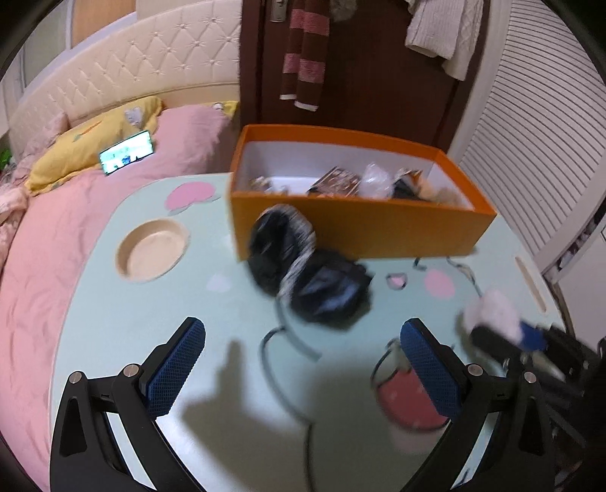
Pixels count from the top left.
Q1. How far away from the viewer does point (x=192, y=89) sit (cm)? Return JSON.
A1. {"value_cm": 59.7}

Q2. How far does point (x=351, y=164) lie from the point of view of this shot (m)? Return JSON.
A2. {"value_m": 0.255}

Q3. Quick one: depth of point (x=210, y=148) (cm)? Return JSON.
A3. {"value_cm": 53.1}

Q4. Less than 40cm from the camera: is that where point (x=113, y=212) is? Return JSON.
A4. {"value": true}

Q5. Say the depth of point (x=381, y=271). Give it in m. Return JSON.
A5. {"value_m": 0.189}

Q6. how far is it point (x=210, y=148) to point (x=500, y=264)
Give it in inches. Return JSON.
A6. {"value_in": 25.6}

